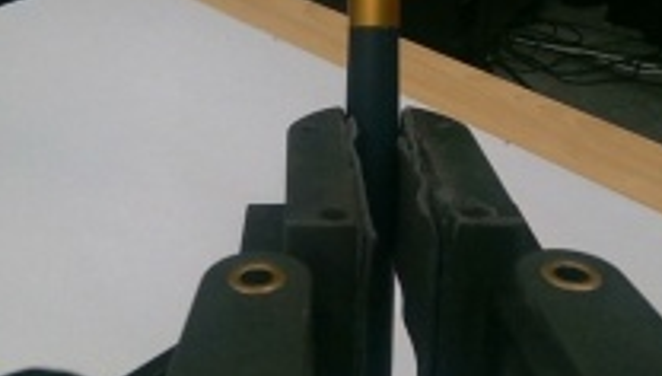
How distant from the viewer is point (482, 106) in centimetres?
49.8

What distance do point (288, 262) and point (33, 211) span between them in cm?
33.1

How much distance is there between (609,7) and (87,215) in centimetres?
203.3

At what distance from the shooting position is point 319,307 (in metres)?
0.077

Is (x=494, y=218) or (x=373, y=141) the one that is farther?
(x=373, y=141)

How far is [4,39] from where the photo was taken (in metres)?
0.504

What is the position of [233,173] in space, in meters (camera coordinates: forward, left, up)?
(0.401, 0.056, 0.009)

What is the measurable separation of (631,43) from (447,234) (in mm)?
2193

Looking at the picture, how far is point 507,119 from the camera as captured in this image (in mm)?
487

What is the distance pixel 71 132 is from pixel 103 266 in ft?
0.391

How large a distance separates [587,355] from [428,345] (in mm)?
25

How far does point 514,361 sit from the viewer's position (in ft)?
0.245

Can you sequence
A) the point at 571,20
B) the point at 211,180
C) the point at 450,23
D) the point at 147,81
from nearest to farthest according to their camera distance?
the point at 211,180, the point at 147,81, the point at 450,23, the point at 571,20

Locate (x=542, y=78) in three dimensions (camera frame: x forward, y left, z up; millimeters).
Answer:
(1851, -567, 297)

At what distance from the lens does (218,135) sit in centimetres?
42.9

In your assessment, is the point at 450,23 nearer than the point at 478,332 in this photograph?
No

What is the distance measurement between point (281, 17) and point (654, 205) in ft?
1.095

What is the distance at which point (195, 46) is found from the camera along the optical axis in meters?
0.512

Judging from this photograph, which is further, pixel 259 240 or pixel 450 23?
pixel 450 23

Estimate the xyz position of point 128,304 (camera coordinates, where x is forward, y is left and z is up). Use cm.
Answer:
(32.3, 9.4, -5.3)

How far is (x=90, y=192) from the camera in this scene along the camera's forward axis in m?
0.380

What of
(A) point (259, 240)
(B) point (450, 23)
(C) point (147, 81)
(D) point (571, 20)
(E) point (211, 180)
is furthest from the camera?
(D) point (571, 20)

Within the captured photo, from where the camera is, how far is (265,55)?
50.6cm
